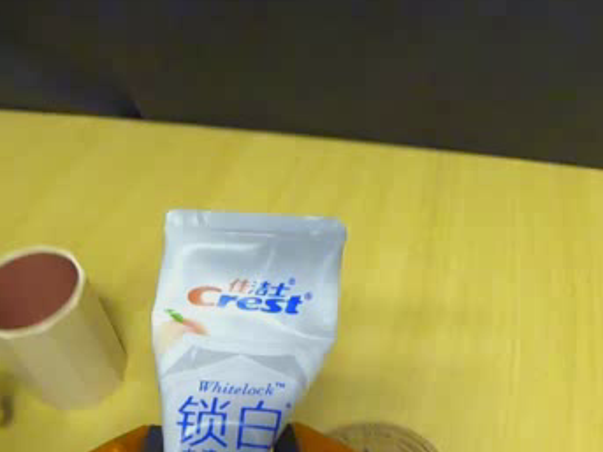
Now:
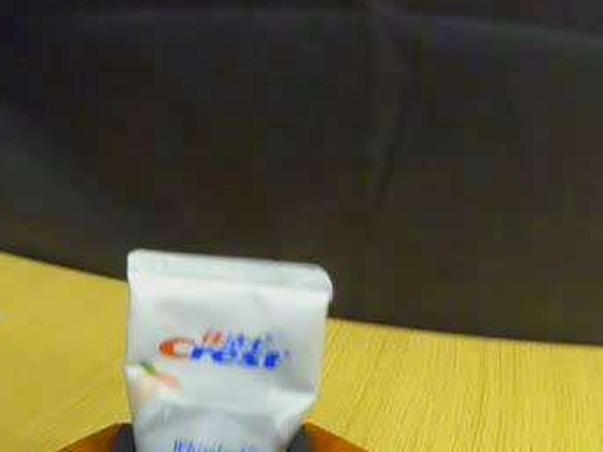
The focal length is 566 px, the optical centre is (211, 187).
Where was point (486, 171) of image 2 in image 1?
[248, 31]
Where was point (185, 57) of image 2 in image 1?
out of view
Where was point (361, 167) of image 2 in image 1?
[170, 34]
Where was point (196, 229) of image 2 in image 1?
[88, 79]
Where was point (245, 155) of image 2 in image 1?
[100, 32]
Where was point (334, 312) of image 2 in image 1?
[192, 125]
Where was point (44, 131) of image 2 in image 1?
out of view
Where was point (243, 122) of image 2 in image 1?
[92, 13]
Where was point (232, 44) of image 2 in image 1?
out of view
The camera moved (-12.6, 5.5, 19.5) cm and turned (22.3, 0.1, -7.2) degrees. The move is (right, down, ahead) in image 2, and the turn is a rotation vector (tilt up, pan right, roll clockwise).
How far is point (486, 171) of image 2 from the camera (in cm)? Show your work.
Match in image 1: (248, 31)
Lens distortion: too large to triangulate
Depth by eye ≈ 31.4 cm
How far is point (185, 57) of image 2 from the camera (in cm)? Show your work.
Match in image 1: out of view, so can't triangulate
Depth by eye ≈ 35.6 cm
